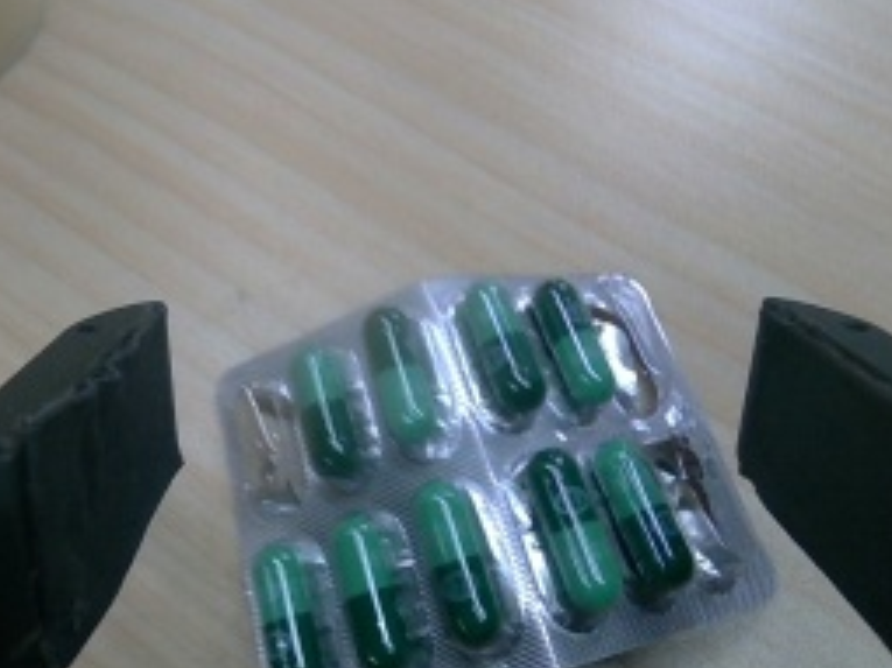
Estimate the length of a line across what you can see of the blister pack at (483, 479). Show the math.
Physical span ≈ 7.3 cm
Edge pixels: (243, 554), (697, 413)
Apparent span = √((697 - 243)² + (554 - 413)²) = 475 px
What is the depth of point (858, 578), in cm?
7.4
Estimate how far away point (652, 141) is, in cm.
15.4
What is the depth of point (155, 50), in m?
0.164
